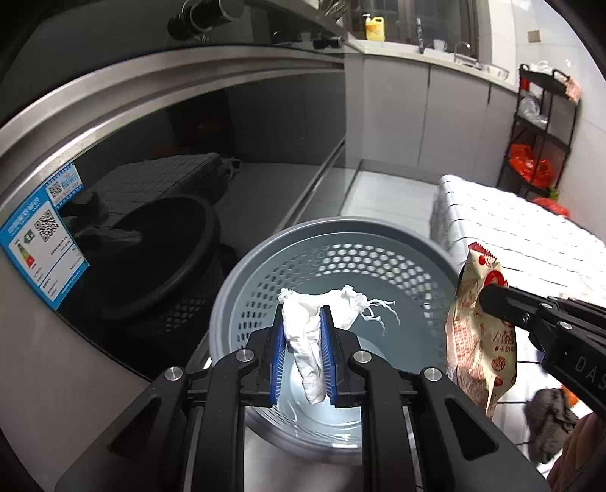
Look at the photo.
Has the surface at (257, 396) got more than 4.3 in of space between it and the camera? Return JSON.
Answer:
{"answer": false}
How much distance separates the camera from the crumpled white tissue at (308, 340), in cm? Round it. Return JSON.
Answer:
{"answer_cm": 11}
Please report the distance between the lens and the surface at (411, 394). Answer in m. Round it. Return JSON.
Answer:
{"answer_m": 0.06}
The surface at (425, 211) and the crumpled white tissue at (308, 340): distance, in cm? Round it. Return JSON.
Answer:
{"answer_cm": 115}
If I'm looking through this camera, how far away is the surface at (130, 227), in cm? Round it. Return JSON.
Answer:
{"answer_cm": 15}
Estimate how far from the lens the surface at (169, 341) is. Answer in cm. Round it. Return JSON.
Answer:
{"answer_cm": 22}
